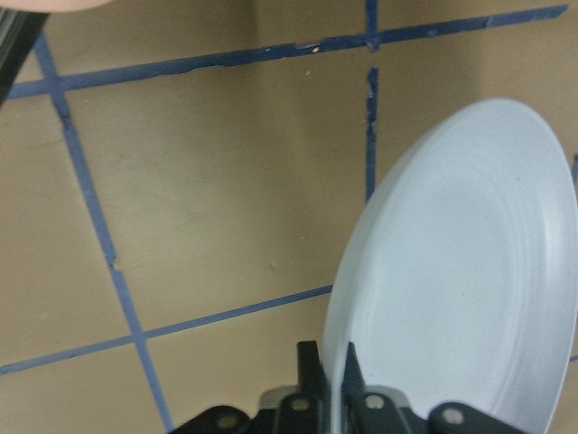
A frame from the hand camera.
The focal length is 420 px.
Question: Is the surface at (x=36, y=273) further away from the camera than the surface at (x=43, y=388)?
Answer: no

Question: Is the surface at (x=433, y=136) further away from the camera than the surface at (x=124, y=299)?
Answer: no

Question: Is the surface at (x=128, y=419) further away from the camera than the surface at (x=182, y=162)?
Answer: yes

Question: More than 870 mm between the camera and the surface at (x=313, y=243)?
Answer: no

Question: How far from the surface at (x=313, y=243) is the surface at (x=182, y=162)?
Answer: approx. 149 mm

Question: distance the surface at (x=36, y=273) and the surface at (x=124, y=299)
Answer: approx. 75 mm

